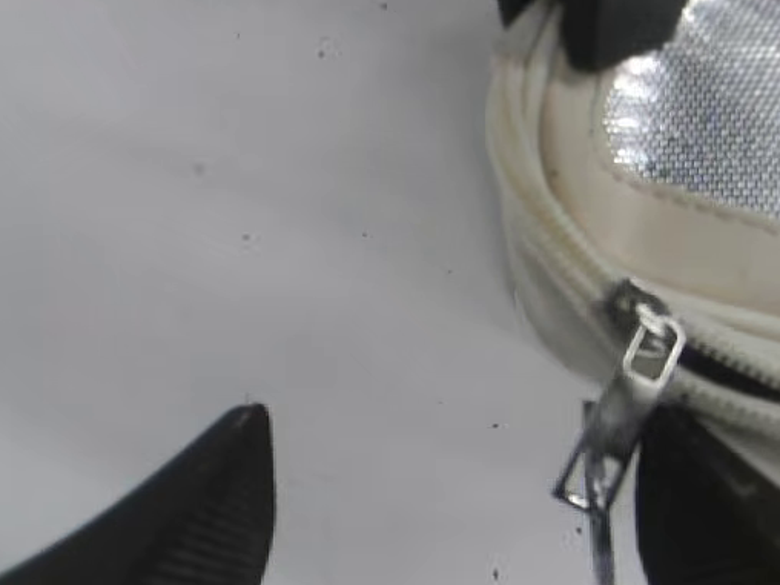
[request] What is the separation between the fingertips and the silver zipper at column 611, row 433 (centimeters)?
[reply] 2.6
